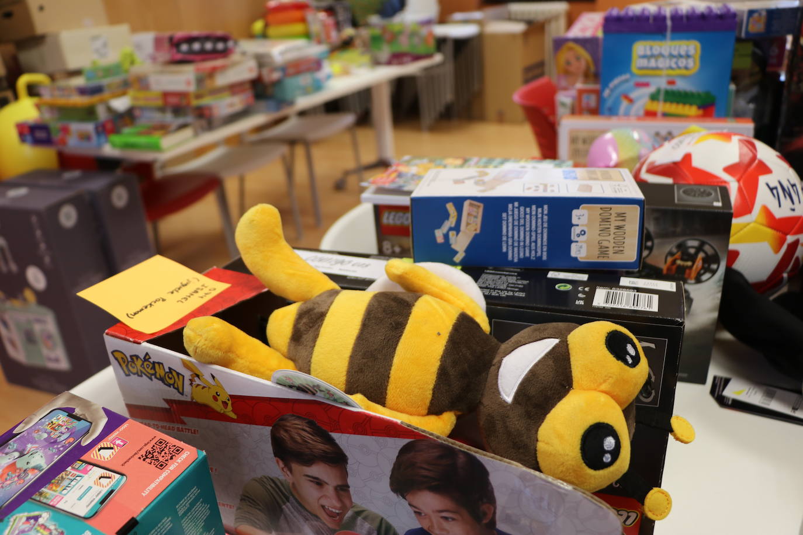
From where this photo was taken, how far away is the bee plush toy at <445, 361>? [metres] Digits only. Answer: 0.529
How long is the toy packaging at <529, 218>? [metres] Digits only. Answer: 0.178
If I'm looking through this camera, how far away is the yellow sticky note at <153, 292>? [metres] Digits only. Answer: 0.649
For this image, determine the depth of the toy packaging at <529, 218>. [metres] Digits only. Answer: 0.656
